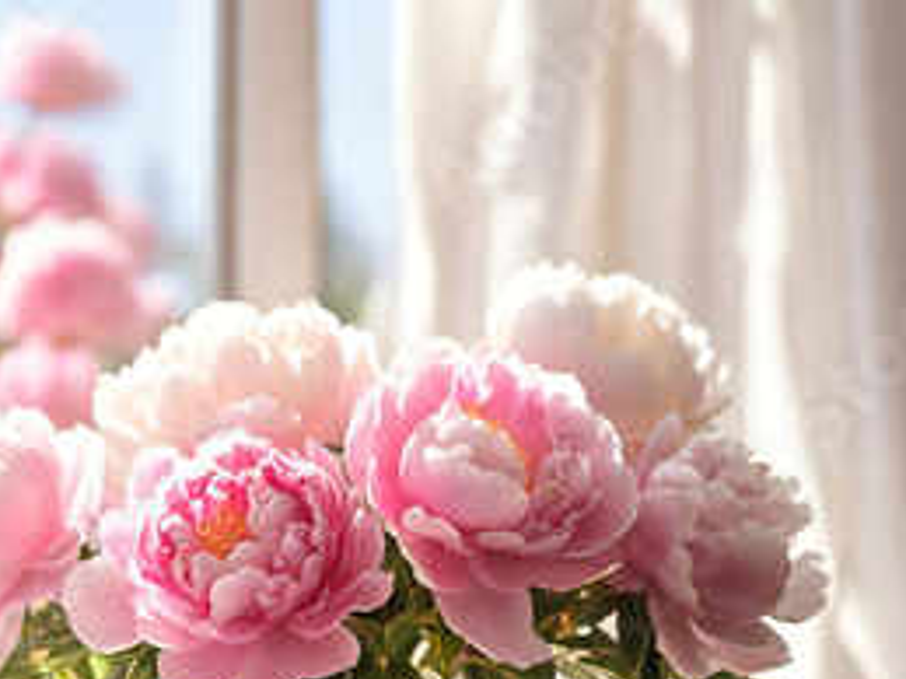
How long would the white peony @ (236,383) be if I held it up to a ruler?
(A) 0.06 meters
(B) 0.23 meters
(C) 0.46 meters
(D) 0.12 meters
(D) 0.12 meters
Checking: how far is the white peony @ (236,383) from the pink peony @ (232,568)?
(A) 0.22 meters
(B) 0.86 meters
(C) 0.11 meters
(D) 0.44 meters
(C) 0.11 meters
